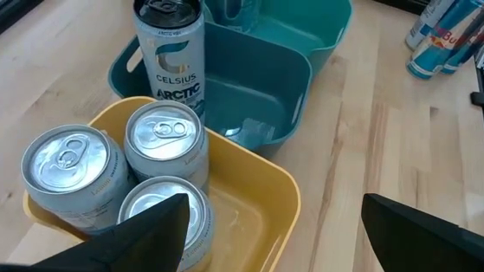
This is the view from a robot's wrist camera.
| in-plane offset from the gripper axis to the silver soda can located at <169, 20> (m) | left: 0.079; up: 0.083 |
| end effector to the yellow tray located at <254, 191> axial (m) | 0.173 |
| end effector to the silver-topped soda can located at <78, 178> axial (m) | 0.073 |
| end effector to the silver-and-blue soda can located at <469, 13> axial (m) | 0.323 |
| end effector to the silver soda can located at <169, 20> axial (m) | 0.150 |
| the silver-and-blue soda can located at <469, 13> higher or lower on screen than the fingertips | higher |
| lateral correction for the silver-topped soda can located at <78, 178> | left |
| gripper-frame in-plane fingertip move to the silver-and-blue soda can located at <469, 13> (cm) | right: 27.8; up: 11.2 |
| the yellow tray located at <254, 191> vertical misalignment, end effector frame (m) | down: 0.079 |
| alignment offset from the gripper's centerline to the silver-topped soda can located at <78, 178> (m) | left: 0.128; down: 0.021 |
